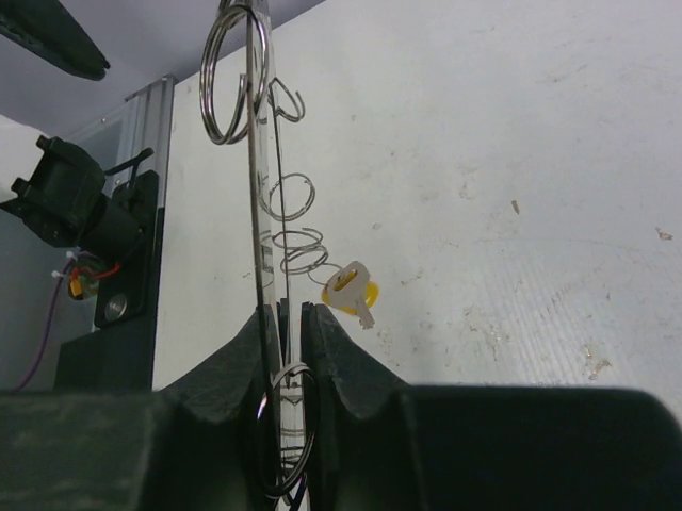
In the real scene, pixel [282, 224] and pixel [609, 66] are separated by 298mm, point to point.
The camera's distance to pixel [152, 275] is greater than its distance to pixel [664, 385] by 213mm.
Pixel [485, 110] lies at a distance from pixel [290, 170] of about 192mm.
